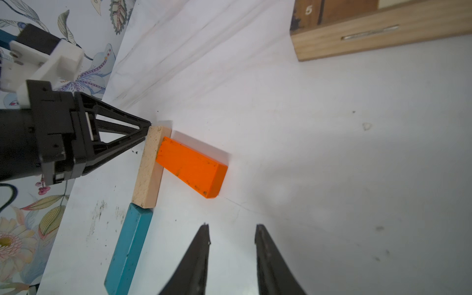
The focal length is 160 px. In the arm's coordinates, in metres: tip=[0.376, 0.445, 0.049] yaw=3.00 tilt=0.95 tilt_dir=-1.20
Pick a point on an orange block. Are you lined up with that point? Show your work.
Orange block: pixel (190, 167)
Going straight down, the gripper lands at: (255, 228)
Offset right in the image ≈ -0.052 m
Offset up in the image ≈ 0.044 m
Image right, in the arm's axes = (cos(yaw), sin(yaw)) = (cos(3.00), sin(3.00)) = (-0.990, 0.141)
Image up, in the arm's axes = (-sin(yaw), cos(yaw)) = (-0.141, -0.990)
Move = offset right × image right + offset up × image up = -0.052 × (-0.990, 0.141) + 0.044 × (-0.141, -0.990) = (0.045, -0.051) m
New position = tip + move = (0.376, 0.445) + (0.045, -0.051) = (0.421, 0.394) m
Distance to move = √(0.045² + (-0.051)²) = 0.068 m
Lined up (within 0.02 m)? 0.068 ≥ 0.02, so no
